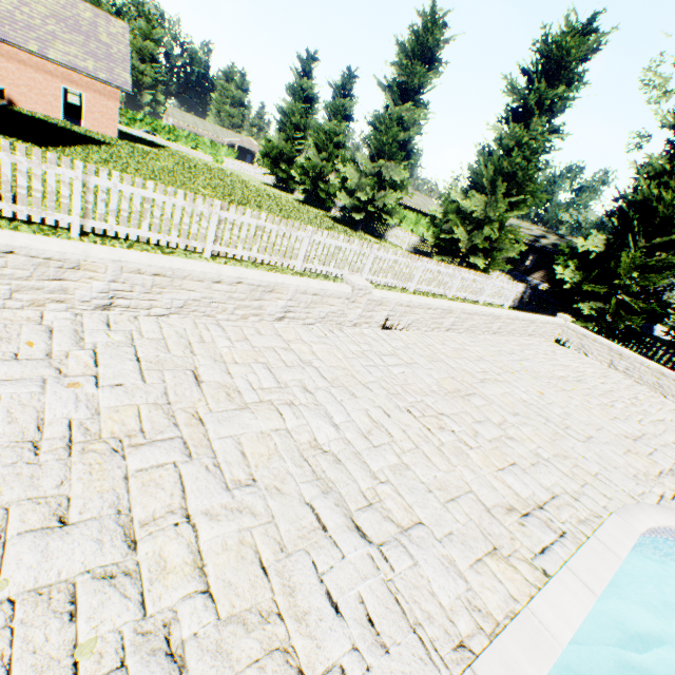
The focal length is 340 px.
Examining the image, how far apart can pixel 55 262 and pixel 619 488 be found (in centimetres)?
793

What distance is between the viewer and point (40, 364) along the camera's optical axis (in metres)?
3.22

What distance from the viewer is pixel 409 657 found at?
6.99 ft

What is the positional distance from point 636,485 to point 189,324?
711 cm

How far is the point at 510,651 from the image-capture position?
2332mm

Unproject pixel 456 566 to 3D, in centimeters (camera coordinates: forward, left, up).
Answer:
(282, -99, -192)

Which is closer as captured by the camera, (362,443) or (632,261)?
(362,443)

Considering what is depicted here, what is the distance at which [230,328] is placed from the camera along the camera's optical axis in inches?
202

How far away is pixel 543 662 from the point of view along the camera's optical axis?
7.67 ft

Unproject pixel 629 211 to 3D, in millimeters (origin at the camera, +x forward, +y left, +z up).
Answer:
(13664, -11807, 5103)

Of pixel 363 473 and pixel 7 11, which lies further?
pixel 7 11

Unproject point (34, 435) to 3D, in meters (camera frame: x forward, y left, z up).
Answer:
(2.58, 2.32, -0.75)

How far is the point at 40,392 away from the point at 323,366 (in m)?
3.20

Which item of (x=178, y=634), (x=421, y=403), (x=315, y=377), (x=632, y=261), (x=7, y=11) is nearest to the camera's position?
(x=178, y=634)

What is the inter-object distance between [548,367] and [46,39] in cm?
3381

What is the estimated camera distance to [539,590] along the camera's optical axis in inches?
112

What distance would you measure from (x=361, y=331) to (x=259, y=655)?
5459mm

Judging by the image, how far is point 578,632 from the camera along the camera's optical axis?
5.46m

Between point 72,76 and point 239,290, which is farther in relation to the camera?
point 72,76

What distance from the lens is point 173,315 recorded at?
4812 mm

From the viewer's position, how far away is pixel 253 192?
2458cm

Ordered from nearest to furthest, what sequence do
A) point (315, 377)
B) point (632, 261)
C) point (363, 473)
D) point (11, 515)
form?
1. point (11, 515)
2. point (363, 473)
3. point (315, 377)
4. point (632, 261)

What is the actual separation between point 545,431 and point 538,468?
137 cm
